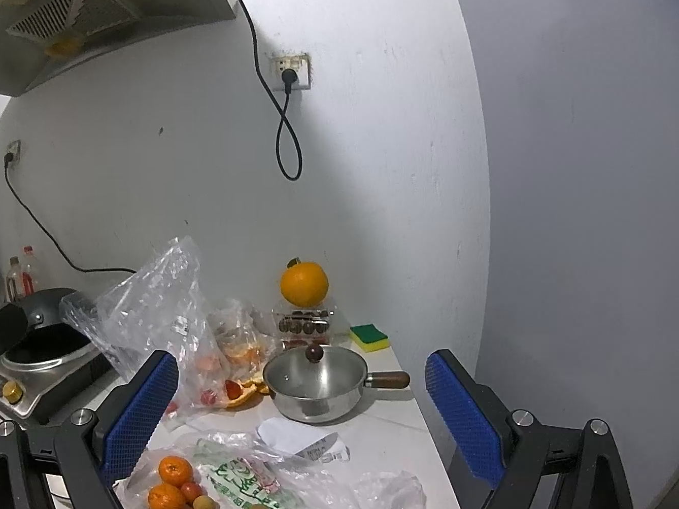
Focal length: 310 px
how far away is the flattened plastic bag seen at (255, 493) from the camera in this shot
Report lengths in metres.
The depth is 0.299 m.
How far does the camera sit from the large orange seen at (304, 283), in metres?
Estimated at 0.592 m.
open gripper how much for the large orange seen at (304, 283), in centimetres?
Just about 9.7 cm.
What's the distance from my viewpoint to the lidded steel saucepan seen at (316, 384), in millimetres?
Roughly 495 mm.
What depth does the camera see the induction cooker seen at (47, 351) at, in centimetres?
The depth is 44.7 cm.
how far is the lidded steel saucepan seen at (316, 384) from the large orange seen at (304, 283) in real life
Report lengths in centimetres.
Just about 19.1 cm.
